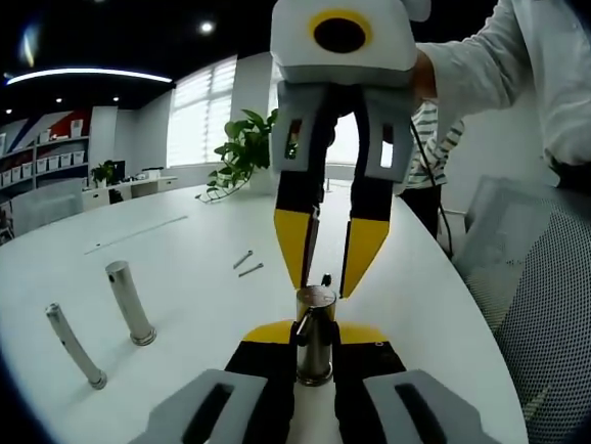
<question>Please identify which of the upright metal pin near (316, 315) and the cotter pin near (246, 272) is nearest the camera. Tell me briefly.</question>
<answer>The upright metal pin is the nearer one.</answer>
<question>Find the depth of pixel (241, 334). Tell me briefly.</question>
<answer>5.9 in, roughly.</answer>
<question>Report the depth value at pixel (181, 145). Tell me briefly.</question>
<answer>134.4 in, roughly.</answer>
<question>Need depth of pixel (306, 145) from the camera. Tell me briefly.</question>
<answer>Approximately 4.6 in.</answer>
